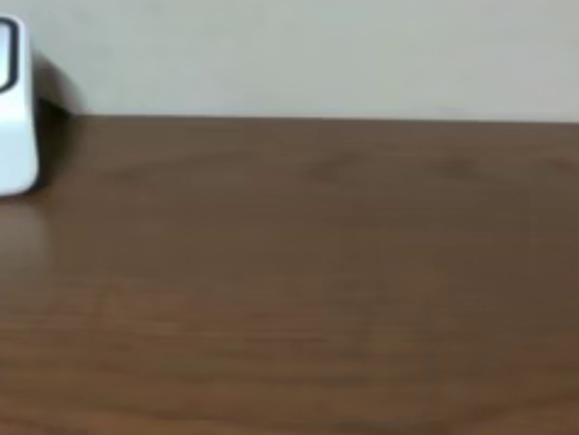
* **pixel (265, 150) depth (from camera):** 56.7 cm
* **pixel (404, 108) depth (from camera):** 61.3 cm
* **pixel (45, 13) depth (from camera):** 58.3 cm
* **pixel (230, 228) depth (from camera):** 47.1 cm
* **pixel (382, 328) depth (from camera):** 39.2 cm
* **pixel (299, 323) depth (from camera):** 39.4 cm
